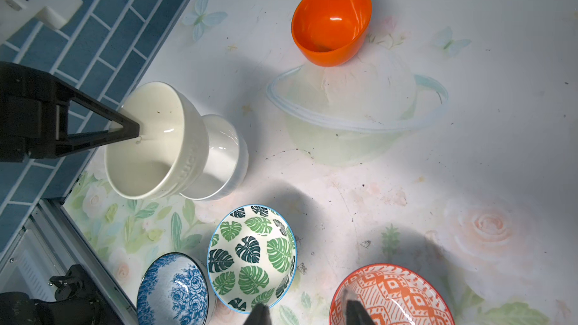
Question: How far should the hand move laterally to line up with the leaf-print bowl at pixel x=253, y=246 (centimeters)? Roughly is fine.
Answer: left: 7

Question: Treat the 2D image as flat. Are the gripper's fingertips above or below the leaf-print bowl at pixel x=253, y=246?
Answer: below

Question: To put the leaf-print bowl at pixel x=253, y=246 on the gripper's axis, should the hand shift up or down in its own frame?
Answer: down

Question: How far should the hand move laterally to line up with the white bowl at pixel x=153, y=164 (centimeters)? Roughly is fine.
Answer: left: 18

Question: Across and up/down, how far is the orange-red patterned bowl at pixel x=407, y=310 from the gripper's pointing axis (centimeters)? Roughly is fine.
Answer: right: 12, then down: 14

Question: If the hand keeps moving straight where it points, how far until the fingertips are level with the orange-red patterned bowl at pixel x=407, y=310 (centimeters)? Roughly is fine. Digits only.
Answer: 10

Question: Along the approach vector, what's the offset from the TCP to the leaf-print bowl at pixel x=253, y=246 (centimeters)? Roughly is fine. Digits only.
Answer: 18

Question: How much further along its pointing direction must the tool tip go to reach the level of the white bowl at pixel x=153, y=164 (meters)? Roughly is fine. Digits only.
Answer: 0.17

